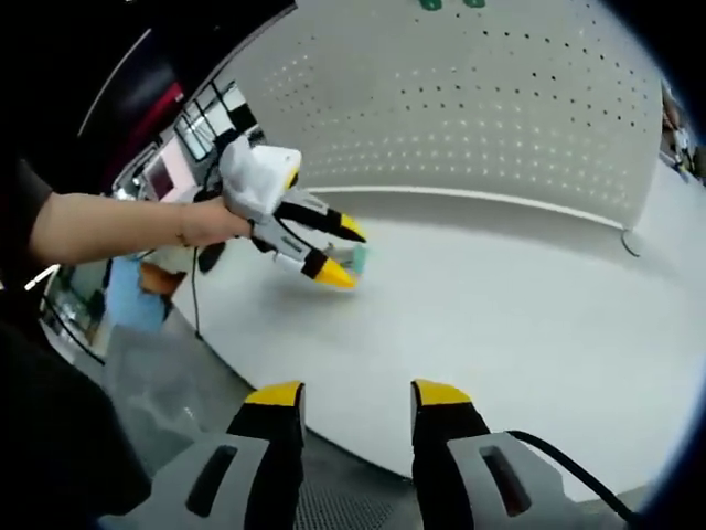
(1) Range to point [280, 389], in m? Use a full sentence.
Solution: Along the camera's viewing axis, point [280, 389] is 0.094 meters out.
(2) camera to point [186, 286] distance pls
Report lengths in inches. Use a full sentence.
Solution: In camera coordinates, point [186, 286] has a depth of 18.9 inches.
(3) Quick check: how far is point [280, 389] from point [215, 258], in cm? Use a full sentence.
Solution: The actual distance between point [280, 389] and point [215, 258] is close to 49.9 centimeters.
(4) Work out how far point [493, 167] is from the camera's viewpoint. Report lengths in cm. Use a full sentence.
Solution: Point [493, 167] is at a depth of 27.1 centimeters.
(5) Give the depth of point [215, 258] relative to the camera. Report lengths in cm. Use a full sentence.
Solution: Measured from the camera, point [215, 258] is 48.2 centimeters away.
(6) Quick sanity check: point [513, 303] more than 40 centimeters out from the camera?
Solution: no
